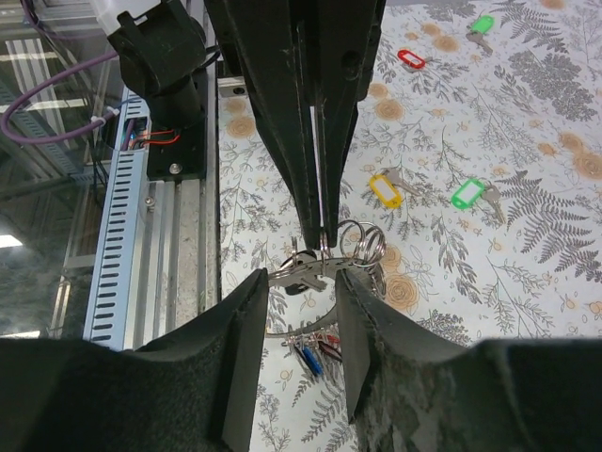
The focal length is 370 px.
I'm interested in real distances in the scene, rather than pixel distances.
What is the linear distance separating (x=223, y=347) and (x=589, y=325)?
42.1 centimetres

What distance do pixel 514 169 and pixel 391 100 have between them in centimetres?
18.5

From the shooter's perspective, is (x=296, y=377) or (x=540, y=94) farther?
(x=540, y=94)

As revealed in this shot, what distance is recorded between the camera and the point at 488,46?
572mm

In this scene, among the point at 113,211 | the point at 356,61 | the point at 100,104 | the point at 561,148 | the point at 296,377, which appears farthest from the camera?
the point at 100,104

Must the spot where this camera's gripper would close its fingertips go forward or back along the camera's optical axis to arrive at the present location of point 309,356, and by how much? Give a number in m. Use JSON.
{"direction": "forward", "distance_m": 0.198}

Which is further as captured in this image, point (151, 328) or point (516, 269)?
point (516, 269)

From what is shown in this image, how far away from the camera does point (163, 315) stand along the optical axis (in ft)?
1.200

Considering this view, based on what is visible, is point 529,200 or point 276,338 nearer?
point 276,338

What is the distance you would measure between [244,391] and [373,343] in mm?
36

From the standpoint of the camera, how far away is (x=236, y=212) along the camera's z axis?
42.5 centimetres

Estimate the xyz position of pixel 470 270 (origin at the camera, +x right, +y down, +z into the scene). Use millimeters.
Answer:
(177, 43, 391)

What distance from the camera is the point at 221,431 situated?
70 millimetres

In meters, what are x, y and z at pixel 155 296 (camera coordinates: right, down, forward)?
(-0.152, 0.067, 0.375)

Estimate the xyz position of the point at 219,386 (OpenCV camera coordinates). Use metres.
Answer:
(-0.015, 0.029, 0.067)

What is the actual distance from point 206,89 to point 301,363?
387 mm

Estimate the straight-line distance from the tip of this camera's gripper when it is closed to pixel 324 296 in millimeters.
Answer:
233

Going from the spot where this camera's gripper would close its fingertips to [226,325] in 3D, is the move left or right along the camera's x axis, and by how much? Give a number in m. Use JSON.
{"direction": "left", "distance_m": 0.018}

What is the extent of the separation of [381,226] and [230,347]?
35.4 centimetres

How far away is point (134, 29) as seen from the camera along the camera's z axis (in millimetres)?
344

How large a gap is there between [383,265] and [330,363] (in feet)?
0.381

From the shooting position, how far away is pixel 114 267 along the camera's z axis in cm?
39.0

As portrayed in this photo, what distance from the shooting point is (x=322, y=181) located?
6.08 inches

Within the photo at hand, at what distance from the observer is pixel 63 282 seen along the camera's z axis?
0.383 meters

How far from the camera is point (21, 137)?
45.9cm

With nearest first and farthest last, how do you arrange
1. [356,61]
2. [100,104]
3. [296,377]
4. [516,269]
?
1. [356,61]
2. [296,377]
3. [516,269]
4. [100,104]

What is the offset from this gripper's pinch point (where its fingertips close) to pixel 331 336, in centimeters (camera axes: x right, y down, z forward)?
(2.7, 8.4, 20.8)
